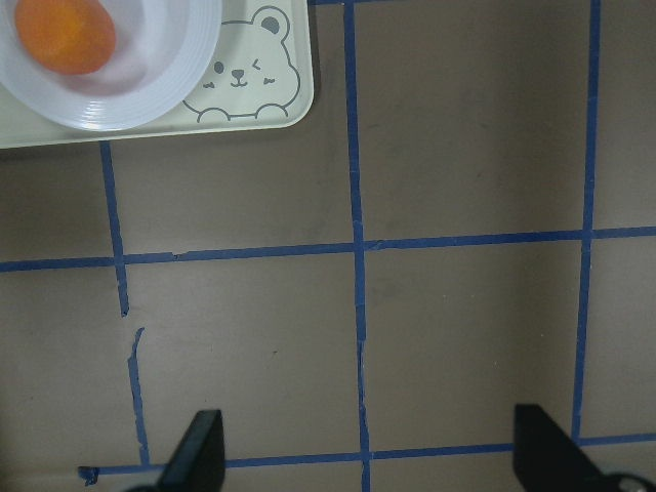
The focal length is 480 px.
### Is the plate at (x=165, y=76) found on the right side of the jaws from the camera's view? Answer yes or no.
No

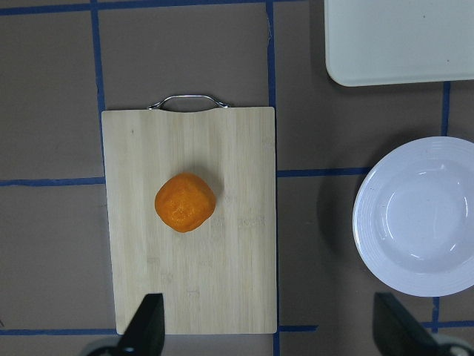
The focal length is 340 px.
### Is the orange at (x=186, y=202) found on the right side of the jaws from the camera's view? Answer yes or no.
No

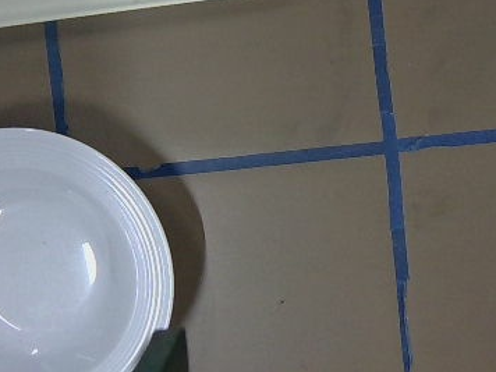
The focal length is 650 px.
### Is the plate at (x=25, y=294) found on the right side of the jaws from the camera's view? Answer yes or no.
No

